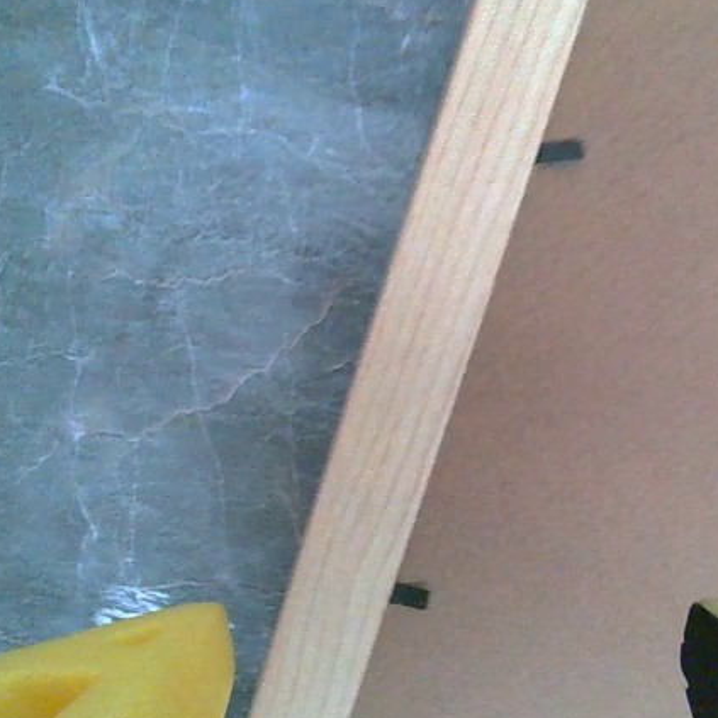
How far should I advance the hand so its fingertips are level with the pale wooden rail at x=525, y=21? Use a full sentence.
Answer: Only counting the approach direction, the pale wooden rail at x=525, y=21 is forward of the fingertip plane by 5.9 cm.
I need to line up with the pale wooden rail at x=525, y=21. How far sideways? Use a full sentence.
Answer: To line the gripper up with the pale wooden rail at x=525, y=21, it needs to move 1.1 cm to the right.
